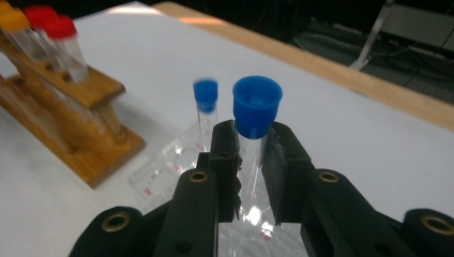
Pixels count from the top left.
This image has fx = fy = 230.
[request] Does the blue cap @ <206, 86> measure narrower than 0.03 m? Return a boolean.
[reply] True
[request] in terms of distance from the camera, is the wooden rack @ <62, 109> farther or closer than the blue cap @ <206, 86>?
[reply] Farther.
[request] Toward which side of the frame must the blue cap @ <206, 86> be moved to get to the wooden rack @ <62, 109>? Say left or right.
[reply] Left.
